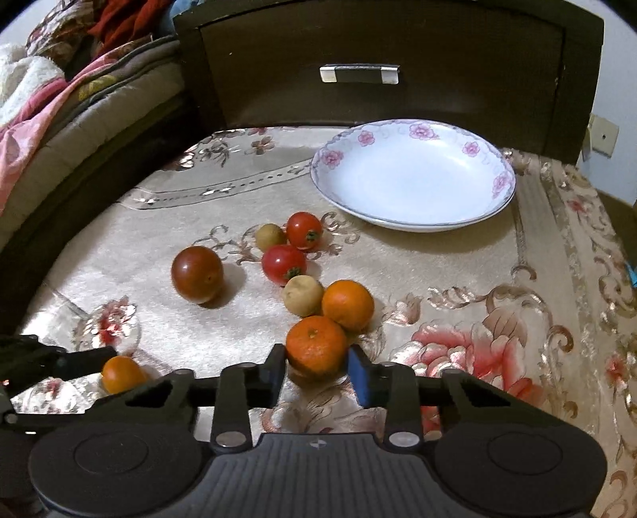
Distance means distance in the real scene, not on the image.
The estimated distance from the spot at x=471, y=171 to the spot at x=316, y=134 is 19 cm.
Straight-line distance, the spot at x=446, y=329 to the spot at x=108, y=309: 28 cm.
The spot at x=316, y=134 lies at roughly 34 cm from the camera.
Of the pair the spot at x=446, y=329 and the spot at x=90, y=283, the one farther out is the spot at x=90, y=283.
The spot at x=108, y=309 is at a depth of 22 cm.
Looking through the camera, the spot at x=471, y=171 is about 24 cm away.
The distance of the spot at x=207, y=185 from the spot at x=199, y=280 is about 18 cm.
